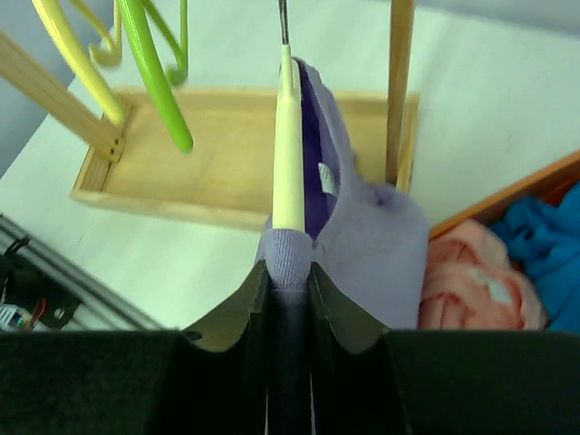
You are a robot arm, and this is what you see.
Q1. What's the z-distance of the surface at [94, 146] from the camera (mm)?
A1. 636 millimeters

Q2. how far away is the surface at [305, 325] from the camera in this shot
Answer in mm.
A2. 113 millimeters

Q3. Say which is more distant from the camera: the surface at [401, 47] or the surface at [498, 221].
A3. The surface at [498, 221]

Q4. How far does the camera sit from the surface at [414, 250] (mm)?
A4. 227 millimeters

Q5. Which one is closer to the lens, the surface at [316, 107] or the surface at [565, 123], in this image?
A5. The surface at [316, 107]

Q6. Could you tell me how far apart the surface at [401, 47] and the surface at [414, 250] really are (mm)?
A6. 180 millimeters

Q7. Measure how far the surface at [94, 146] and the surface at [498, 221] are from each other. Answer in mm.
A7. 649 millimeters

